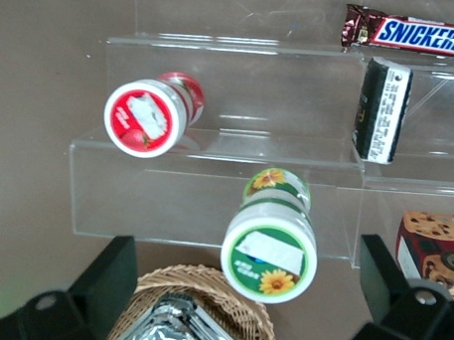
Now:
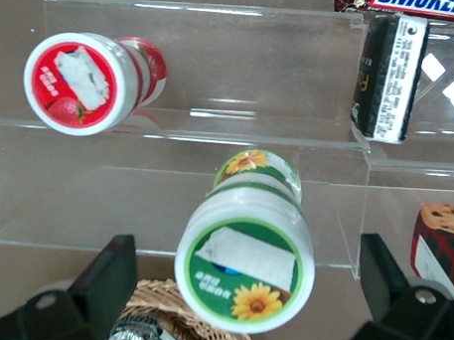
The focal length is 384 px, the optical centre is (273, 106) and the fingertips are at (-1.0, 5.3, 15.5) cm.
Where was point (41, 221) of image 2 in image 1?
[110, 218]
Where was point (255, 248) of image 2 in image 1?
[276, 245]
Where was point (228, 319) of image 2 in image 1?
[257, 293]
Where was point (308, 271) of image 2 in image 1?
[312, 262]
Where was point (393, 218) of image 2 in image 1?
[385, 220]
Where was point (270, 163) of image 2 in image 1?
[287, 180]
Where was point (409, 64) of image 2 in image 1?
[396, 103]
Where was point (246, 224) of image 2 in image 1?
[270, 229]
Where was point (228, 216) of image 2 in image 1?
[257, 224]
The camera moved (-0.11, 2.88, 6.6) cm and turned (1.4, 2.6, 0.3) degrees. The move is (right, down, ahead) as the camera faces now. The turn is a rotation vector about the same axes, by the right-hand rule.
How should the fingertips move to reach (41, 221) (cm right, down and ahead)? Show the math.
In image 1: (110, 218)
Lens distortion: small
With the camera's turn undone = (110, 218) rotated by (-1.4, -2.6, -0.3) degrees = (88, 232)
Disparity in x = 88 - 41 = 47 px
Pixels from centre = 88 - 273 = -185 px
Depth = (focal length * move right - pixels from centre * move ahead) / disparity = (384 * (-0.11) - (-185) * 6.6) / 47 = (-42.24 - (-1221)) / 47 = 1178.76 / 47 = 25.1 cm
Right of the camera ≈ -15.4 cm
Down from the camera ≈ 7.6 cm
From the fingertips = (right, down, depth) - fingertips = (-15.4, 7.6, 25.1) - (-1.0, 5.3, 15.5) = (-14.4, 2.3, 9.6) cm
Between the fingers? no
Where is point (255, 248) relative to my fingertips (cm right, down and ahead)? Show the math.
In image 1: (276, 245)
Lens distortion: small
With the camera's turn undone = (276, 245) rotated by (-1.4, -2.6, -0.3) degrees = (259, 256)
Disparity in y = 256 - 248 = 8 px, too small to triangulate
Estimated depth ≈ 14.5 cm
Right of the camera = (x - centre x) * depth / focal length = (255 - 273) * 14.5 / 384 = -0.7 cm
Down from the camera = (y - centre y) * depth / focal length = (248 - 106) * 14.5 / 384 = 5.4 cm
From the fingertips = (right, down, depth) - fingertips = (-0.7, 5.4, 14.5) - (-1.0, 5.3, 15.5) = (0.3, 0.1, -1.0) cm
Between the fingers? yes
